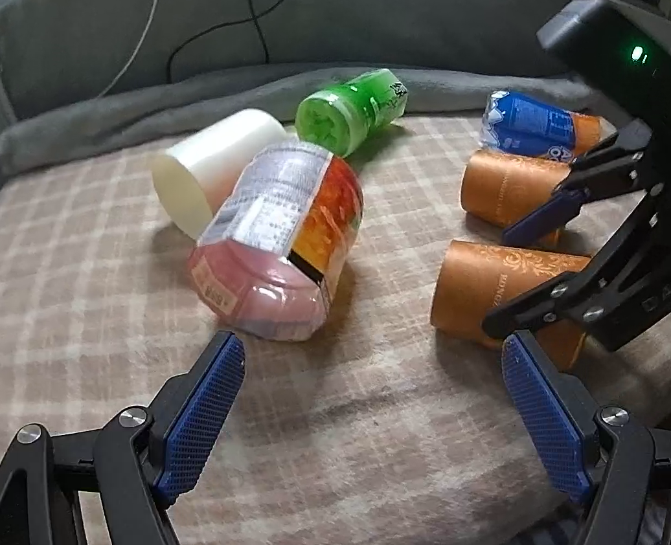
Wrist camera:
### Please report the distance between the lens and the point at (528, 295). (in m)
0.16 meters, roughly.

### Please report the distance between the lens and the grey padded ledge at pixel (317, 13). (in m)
0.38 meters, roughly.

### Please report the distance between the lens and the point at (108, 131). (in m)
0.37 meters, roughly.

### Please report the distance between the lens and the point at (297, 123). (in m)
0.36 meters, roughly.

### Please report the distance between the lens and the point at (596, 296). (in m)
0.13 meters, roughly.

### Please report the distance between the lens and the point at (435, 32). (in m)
0.42 meters, roughly.

